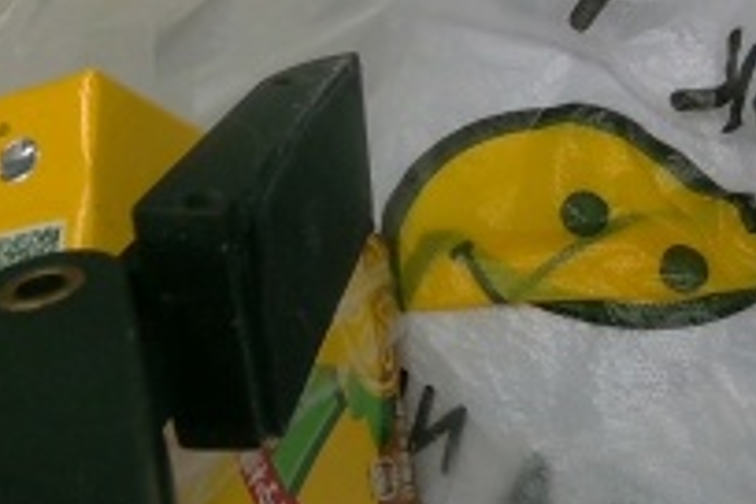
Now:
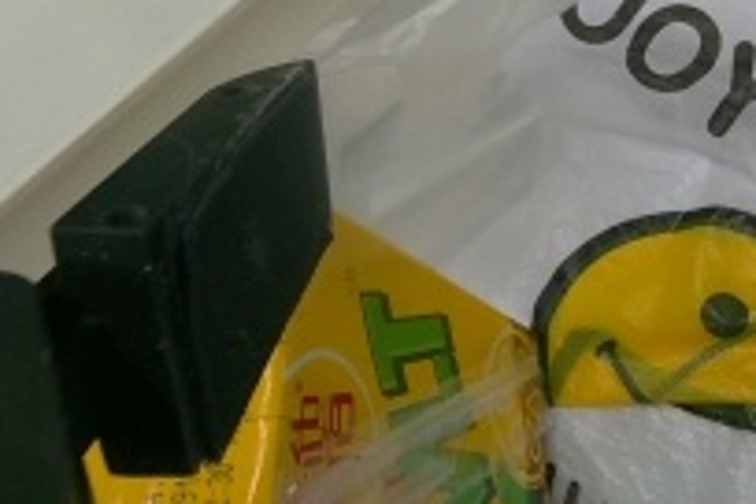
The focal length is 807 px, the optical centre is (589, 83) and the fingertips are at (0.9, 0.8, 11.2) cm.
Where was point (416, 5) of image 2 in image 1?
out of view
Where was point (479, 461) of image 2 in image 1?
[329, 373]
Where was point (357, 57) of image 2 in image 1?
out of view
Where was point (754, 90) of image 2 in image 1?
out of view
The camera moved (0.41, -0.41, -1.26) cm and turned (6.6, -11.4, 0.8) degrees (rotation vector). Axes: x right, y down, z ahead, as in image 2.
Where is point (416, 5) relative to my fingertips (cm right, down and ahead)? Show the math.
In image 1: out of view, so can't triangulate
Depth by eye ~ 17.4 cm
Right of the camera = (x - centre x) * depth / focal length = (416 - 589) * 17.4 / 807 = -3.7 cm
Down from the camera = (y - centre y) * depth / focal length = (5 - 83) * 17.4 / 807 = -1.7 cm
Offset = (right, down, depth) - fingertips = (-3.7, -1.7, 17.4) - (0.9, 0.8, 11.2) = (-4.6, -2.5, 6.2) cm
Would the fingertips close on that exact spot? no
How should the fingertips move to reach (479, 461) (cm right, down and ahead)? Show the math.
In image 1: (329, 373)
Lens distortion: small, but there's too little parallax to triangulate reliably
Depth by eye ~ 16.4 cm
Right of the camera = (x - centre x) * depth / focal length = (479 - 589) * 16.4 / 807 = -2.2 cm
Down from the camera = (y - centre y) * depth / focal length = (461 - 83) * 16.4 / 807 = 7.7 cm
Offset = (right, down, depth) - fingertips = (-2.2, 7.7, 16.4) - (0.9, 0.8, 11.2) = (-3.1, 6.9, 5.2) cm
Would the fingertips close on that exact spot? no
